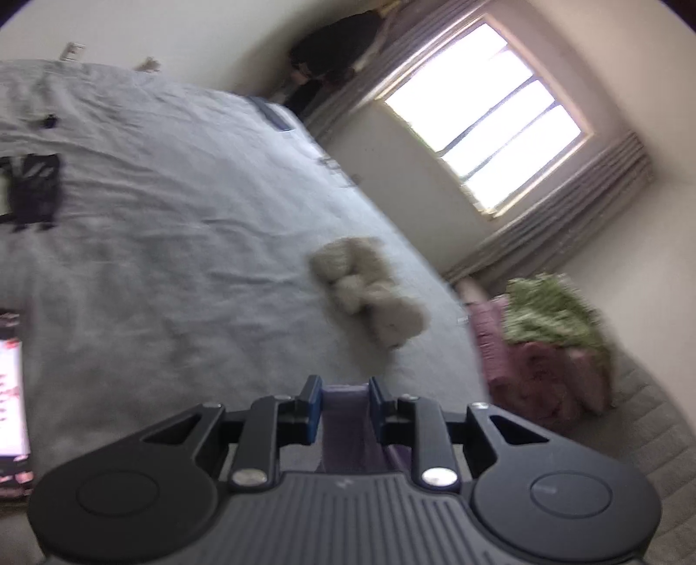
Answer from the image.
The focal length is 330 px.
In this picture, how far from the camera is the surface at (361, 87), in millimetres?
Maybe 2036 mm.

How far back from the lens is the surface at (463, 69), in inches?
Looks like 79.4 in.

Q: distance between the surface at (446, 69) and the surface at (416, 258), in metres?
That's roughly 1.864 m.

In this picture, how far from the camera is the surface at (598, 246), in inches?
It's 80.7 in away.

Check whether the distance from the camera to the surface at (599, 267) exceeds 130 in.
No.

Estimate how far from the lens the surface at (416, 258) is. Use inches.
Looks like 60.0 in.

